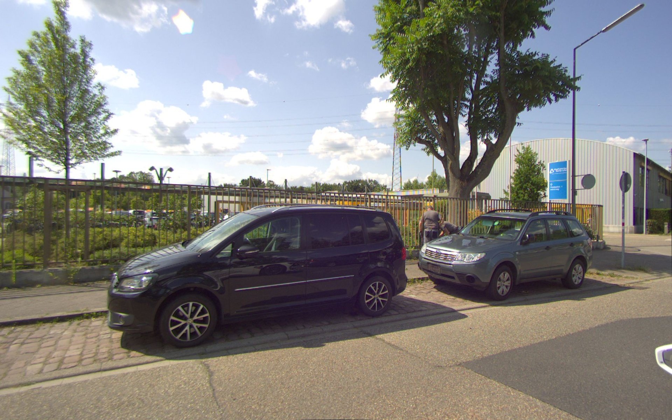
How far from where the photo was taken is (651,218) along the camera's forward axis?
3112cm

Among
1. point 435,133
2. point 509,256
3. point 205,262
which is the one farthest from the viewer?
point 435,133

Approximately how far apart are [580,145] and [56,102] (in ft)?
133

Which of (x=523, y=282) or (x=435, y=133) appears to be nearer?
(x=523, y=282)

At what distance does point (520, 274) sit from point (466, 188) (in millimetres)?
6580

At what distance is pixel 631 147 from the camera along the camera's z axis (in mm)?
31767

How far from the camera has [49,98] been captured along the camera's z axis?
7.39m

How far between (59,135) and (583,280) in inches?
473

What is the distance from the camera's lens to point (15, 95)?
719 cm

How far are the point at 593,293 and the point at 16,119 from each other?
12.4m

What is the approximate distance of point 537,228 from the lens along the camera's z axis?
8.34 meters

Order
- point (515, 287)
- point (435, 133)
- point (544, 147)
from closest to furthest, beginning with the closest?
point (515, 287) → point (435, 133) → point (544, 147)

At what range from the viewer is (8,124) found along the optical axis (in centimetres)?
740

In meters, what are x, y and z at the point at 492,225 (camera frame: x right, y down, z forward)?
(3.84, 0.32, 8.62)

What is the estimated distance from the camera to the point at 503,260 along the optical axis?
263 inches

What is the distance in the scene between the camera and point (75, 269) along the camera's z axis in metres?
6.63

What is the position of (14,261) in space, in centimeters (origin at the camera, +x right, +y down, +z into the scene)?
(-602, 88, 640)

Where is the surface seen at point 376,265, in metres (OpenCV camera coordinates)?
(0.61, 0.83, 5.58)

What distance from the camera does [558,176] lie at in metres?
18.3

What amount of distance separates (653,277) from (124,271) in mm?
12342

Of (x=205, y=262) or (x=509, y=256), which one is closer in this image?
(x=205, y=262)

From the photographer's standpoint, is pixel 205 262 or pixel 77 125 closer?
pixel 205 262

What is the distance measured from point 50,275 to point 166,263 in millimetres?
4256
